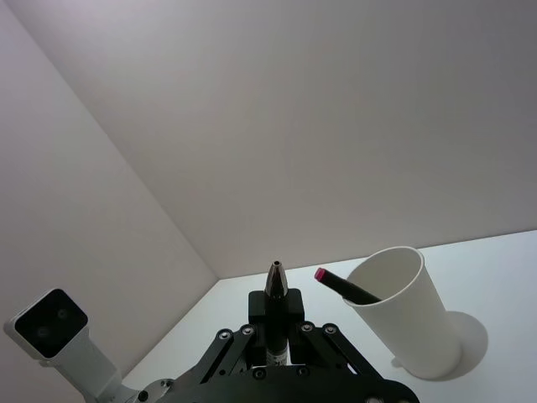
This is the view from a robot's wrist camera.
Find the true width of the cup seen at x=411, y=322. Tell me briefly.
72 mm
